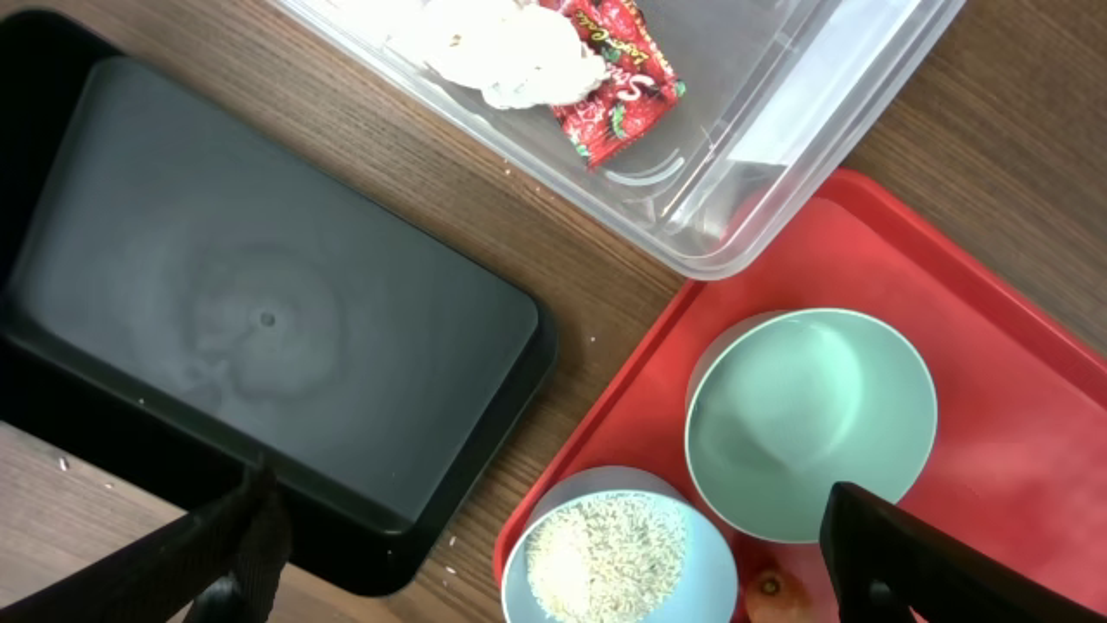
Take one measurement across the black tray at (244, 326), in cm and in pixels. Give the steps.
Actual size ≈ 18.2 cm
Edges: (114, 473), (297, 159)
Size in the image = sqrt((297 - 114)^2 + (473 - 159)^2) = 363 px
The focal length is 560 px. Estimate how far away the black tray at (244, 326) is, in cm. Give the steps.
Depth = focal length * actual size / size in the image = 560 * 18.2 / 363 = 28.1 cm
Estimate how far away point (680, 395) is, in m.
0.309
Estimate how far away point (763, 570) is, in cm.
33.1
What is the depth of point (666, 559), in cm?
32.0
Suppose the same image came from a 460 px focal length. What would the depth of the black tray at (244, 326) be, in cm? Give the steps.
Depth = focal length * actual size / size in the image = 460 * 18.2 / 363 = 23.1 cm
